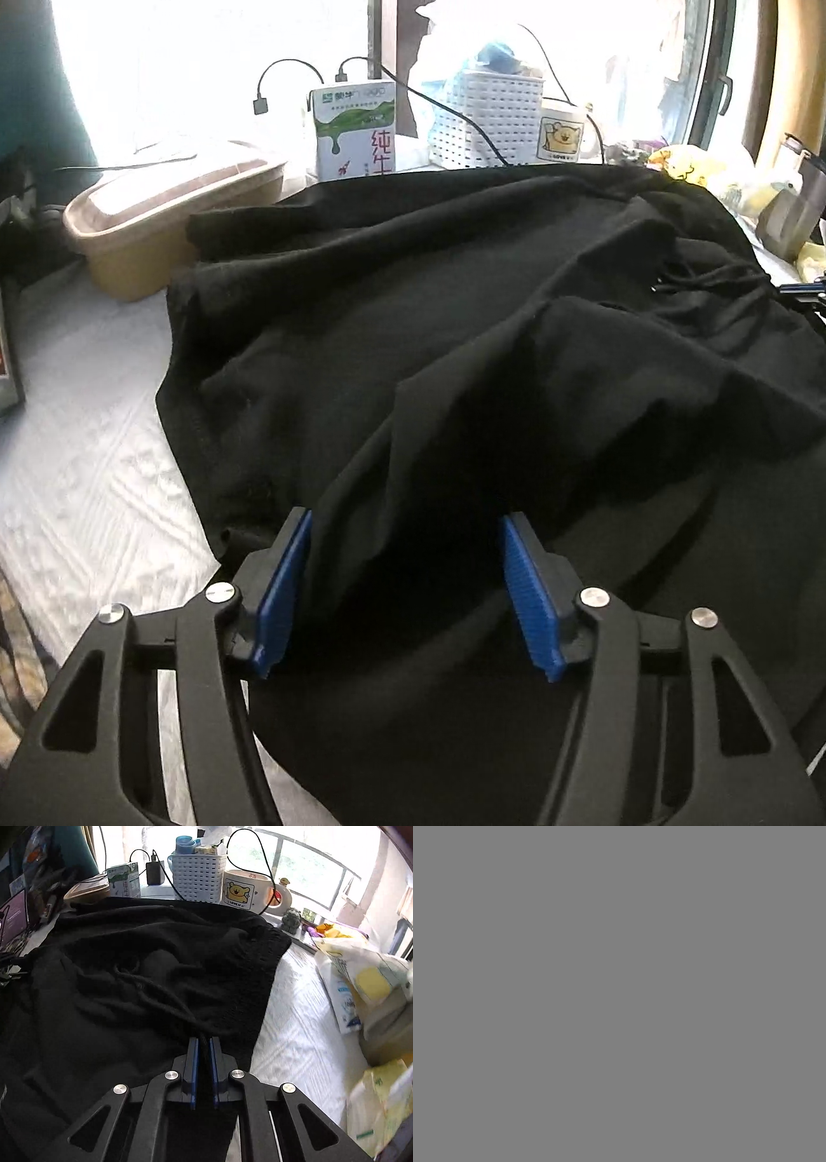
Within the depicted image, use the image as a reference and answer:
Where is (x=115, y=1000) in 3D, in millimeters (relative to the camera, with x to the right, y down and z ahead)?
(-89, 5, 144)

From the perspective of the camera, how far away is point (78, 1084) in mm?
91

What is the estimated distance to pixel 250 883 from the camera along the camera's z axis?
23.5 cm

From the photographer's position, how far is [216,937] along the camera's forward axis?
7.20 inches

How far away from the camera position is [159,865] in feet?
0.969

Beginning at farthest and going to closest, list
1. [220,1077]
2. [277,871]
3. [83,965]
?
[277,871], [83,965], [220,1077]

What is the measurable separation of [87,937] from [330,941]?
0.341 meters

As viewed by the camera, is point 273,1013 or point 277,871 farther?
point 277,871

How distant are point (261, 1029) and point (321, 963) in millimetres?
139

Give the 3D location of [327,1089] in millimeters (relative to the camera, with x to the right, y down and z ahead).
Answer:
(116, 89, 105)

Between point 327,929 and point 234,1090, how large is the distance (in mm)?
285

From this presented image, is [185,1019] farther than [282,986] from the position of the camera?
No

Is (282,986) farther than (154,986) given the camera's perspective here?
Yes

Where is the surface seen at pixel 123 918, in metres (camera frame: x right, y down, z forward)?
(-0.138, -0.127, 0.228)

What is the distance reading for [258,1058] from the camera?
5.05 inches

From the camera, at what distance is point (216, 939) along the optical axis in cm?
18.0

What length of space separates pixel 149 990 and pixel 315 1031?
0.567 ft

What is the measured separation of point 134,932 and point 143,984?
0.263 feet

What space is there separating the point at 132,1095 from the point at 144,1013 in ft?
0.261

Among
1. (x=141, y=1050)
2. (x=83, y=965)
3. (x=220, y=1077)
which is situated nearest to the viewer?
(x=220, y=1077)

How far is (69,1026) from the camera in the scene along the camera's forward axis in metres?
0.120

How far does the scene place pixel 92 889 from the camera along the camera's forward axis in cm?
27.4

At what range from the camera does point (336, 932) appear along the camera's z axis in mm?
181
